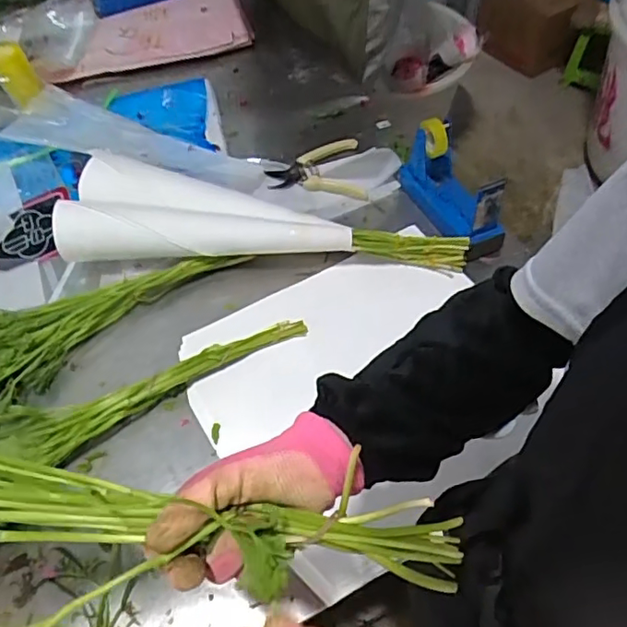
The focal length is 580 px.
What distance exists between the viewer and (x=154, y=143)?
0.991 m

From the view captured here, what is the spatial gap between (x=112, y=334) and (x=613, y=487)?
665 millimetres

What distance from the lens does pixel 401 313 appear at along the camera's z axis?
0.839m

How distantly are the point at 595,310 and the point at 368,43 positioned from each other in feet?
3.749

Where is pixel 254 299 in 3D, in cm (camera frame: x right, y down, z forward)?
(-8.6, -1.9, 83.8)

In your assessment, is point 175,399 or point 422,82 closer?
point 175,399

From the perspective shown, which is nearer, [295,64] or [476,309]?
[476,309]

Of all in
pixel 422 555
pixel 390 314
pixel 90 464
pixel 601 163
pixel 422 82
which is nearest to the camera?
pixel 422 555

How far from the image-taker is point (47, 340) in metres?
0.753

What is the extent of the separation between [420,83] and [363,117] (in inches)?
31.85

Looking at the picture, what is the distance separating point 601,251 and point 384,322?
534mm

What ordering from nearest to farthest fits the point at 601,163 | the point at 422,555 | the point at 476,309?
1. the point at 422,555
2. the point at 476,309
3. the point at 601,163

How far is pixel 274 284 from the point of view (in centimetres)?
85.0

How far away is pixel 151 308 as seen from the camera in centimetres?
81.1

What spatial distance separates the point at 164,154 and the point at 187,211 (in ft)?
0.705

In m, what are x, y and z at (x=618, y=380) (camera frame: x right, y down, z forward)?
(0.143, 0.032, 0.271)

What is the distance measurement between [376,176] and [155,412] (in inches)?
20.11

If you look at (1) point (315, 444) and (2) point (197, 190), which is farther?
(2) point (197, 190)

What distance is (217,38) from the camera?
53.23 inches

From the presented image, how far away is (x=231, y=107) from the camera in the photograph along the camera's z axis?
1.131 m

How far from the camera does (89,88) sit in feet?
3.781

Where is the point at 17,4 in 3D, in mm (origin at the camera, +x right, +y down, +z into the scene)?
(-659, -684, 1320)

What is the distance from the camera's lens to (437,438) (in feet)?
1.251
